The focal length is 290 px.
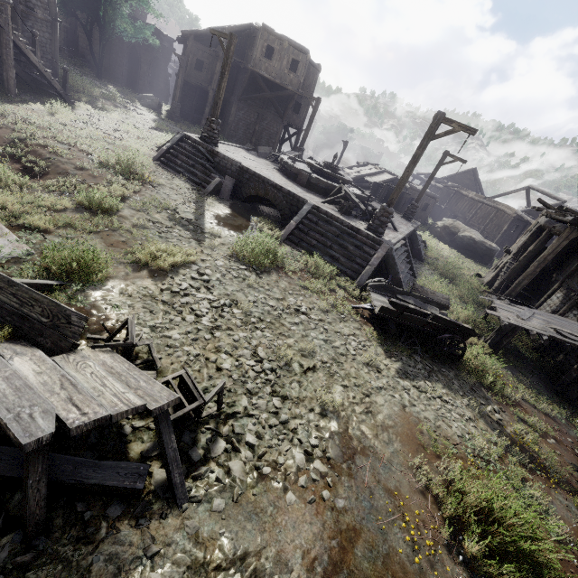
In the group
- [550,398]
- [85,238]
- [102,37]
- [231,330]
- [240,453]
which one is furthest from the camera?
[102,37]

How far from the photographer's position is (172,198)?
11102 mm

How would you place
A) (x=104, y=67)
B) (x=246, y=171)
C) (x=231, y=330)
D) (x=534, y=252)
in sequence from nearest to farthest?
(x=231, y=330) → (x=246, y=171) → (x=534, y=252) → (x=104, y=67)

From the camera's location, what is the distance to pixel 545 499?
5.39 metres

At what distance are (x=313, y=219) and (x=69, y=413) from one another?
423 inches

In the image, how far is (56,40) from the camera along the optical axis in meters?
17.2

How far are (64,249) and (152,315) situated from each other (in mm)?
2320

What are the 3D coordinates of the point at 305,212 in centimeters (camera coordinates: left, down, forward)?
(-71, -324, 1227)

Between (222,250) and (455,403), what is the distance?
302 inches

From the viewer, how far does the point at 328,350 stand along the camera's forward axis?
6.92 meters

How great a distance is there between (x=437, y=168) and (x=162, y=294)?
19.7m

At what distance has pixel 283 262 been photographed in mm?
9945

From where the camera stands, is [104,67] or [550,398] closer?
[550,398]

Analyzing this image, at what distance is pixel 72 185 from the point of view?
30.7 ft

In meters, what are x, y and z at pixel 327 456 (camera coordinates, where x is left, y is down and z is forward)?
(-0.61, 2.65, 4.57)

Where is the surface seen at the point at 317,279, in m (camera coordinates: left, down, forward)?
(-0.96, -0.32, 9.77)

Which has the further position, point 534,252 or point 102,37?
point 102,37

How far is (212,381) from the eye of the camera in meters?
4.95

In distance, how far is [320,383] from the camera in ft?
19.4

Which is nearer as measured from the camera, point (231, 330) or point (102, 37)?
point (231, 330)

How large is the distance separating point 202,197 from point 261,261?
5.70 meters

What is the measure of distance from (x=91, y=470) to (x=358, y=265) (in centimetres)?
1000

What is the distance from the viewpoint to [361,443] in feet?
16.6
